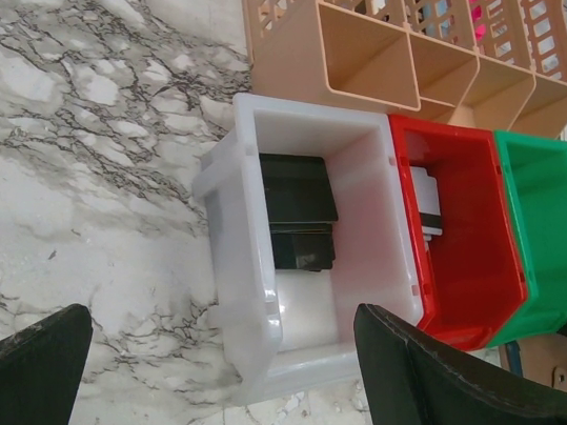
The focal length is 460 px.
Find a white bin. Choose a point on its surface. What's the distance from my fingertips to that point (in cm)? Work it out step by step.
Where the fingertips would meet: pixel (224, 314), depth ≈ 14.9 cm
White bin: pixel (299, 319), depth ≈ 34.2 cm
Forward = object depth - fingertip depth = 34.2 - 14.9 = 19.3 cm
Right of the fingertips ≈ 4.7 cm
Down from the fingertips ≈ 2.8 cm
Total distance = sqrt(forward^2 + right^2 + down^2) = sqrt(19.3^2 + 4.7^2 + 2.8^2) = 20.1 cm
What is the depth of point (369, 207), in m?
0.32
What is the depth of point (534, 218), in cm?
44.6
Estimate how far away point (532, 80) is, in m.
0.40
